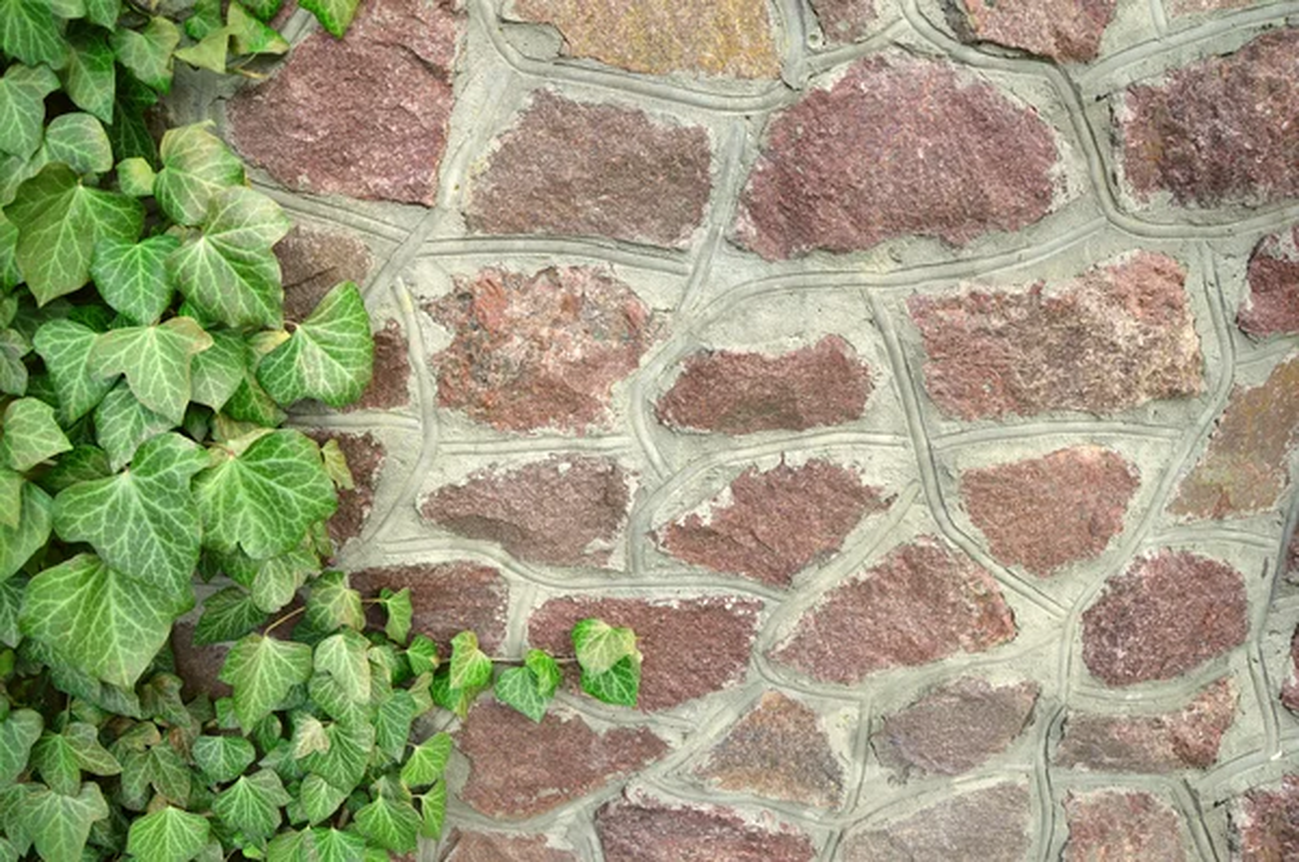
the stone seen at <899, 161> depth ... 44.8 in
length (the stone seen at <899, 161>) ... 8.7 in
